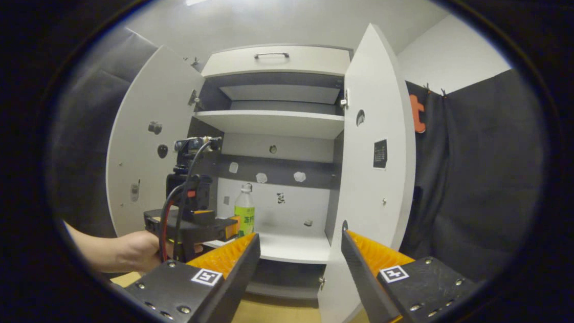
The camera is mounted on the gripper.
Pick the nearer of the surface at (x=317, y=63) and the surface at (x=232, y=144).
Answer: The surface at (x=317, y=63).
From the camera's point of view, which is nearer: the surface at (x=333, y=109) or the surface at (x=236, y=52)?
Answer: The surface at (x=236, y=52).
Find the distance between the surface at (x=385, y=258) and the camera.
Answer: About 7.6 cm.
